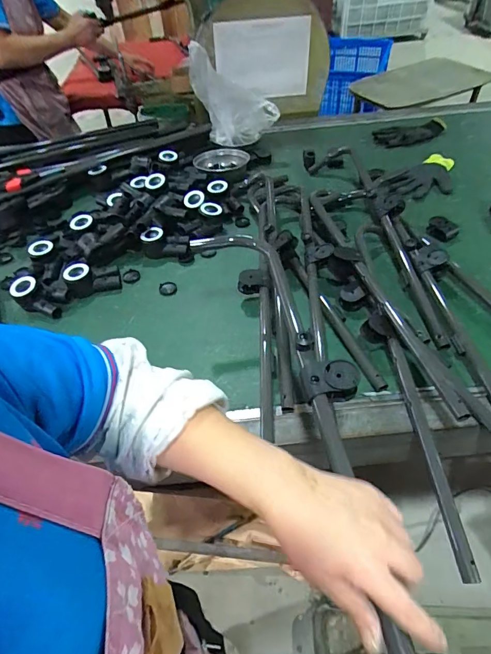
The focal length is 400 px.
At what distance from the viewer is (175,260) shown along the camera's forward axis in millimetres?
858

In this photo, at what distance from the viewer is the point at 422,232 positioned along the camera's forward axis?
0.89 meters

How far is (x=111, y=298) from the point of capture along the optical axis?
2.561 feet

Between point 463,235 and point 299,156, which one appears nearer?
point 463,235

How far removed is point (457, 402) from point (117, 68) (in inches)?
65.72

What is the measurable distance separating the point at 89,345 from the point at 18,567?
205 millimetres

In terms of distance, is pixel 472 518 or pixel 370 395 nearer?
pixel 370 395

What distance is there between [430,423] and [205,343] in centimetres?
38.5

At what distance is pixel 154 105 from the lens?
140.6 cm

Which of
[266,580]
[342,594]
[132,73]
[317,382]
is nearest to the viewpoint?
[342,594]

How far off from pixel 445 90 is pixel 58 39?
1.94m

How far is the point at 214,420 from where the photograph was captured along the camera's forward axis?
13.94 inches

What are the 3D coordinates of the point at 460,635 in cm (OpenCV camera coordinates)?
(53.8, 77.3, 99.7)

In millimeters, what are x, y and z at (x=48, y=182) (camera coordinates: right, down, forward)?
(-494, -364, 1000)

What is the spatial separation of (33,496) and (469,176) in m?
1.16

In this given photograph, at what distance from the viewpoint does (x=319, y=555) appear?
290mm

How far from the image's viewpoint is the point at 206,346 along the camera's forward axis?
0.72 meters

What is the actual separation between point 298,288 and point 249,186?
1.125 ft

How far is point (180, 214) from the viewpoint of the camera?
890mm

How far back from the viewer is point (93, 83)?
5.533 feet

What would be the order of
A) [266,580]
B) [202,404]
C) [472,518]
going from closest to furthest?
1. [202,404]
2. [266,580]
3. [472,518]

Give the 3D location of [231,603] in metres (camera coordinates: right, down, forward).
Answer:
(-0.039, 0.791, 1.137)

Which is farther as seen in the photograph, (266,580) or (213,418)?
(266,580)
